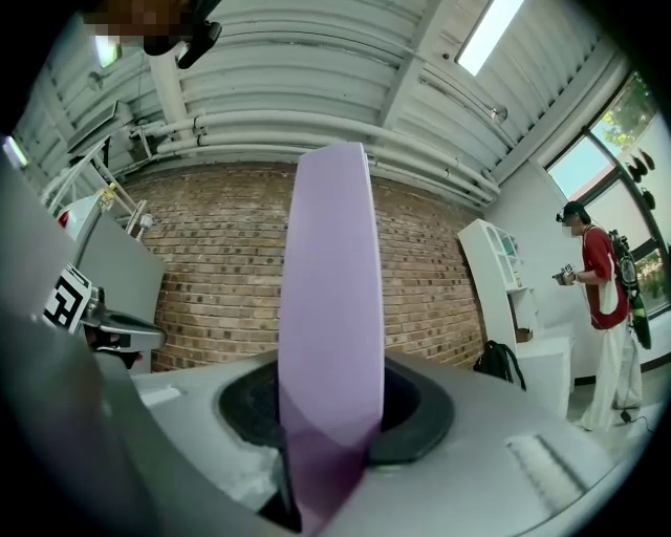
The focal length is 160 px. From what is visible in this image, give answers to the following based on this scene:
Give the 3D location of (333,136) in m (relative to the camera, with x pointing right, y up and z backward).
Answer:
(-0.007, 1.078, -1.088)

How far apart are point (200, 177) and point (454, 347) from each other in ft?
7.967

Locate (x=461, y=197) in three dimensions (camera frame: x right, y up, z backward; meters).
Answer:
(1.849, 1.020, -1.832)

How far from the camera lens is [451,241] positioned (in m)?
1.347

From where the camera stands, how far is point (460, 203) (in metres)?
1.768

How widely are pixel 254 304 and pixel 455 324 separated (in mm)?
1380

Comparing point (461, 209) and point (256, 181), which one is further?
point (461, 209)

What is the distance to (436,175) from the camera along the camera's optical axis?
4.548 feet

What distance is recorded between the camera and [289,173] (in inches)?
47.55

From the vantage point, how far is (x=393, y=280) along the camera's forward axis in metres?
1.016

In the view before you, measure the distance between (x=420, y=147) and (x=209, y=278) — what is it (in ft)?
6.250

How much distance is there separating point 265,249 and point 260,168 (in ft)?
2.717

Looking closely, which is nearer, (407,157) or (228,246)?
(228,246)

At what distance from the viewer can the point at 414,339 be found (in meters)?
0.886

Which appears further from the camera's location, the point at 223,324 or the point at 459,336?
the point at 459,336

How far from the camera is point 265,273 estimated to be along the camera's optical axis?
84.7 centimetres

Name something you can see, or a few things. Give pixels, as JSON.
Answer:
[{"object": "folder", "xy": [330, 295]}]

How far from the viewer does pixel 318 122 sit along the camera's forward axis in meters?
0.956
